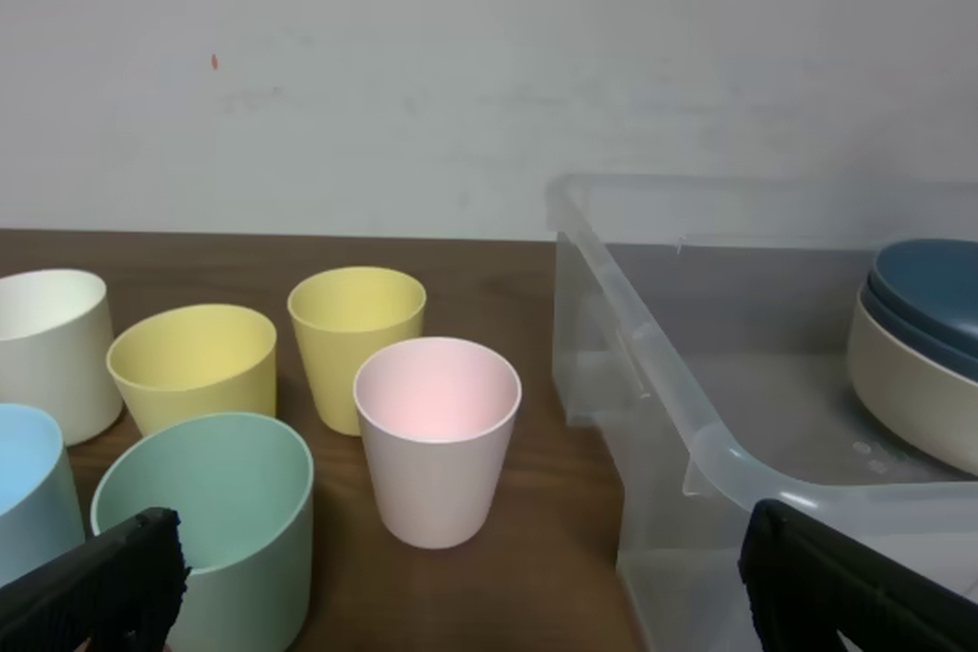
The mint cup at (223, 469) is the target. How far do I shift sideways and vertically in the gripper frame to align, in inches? The in-plane displacement from the gripper axis to the mint cup at (223, 469) amounts to 3.8 inches left and 3.7 inches down.
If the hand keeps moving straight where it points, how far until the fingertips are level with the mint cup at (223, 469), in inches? Something like 5.1 inches.
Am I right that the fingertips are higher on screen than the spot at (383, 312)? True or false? False.
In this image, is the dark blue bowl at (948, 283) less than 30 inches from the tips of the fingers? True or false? true
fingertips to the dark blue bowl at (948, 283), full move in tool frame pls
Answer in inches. Move the gripper 11.1 inches right, 2.0 inches down and 9.3 inches forward.
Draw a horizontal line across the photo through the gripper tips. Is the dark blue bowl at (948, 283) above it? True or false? True.
